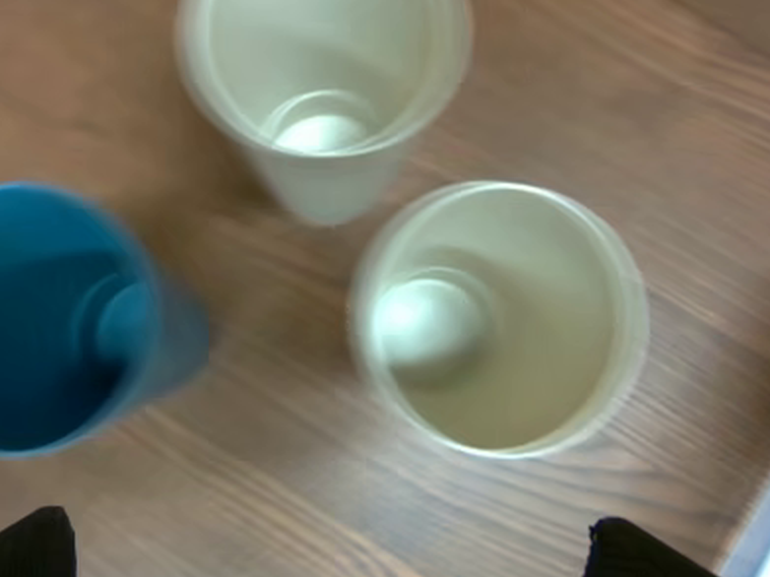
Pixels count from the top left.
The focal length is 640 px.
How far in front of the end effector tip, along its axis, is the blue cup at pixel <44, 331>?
It's 209 millimeters.
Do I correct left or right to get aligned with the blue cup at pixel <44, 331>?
Easy: left.
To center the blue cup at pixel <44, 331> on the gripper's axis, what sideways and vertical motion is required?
You'd move 145 millimeters to the left and 75 millimeters down.
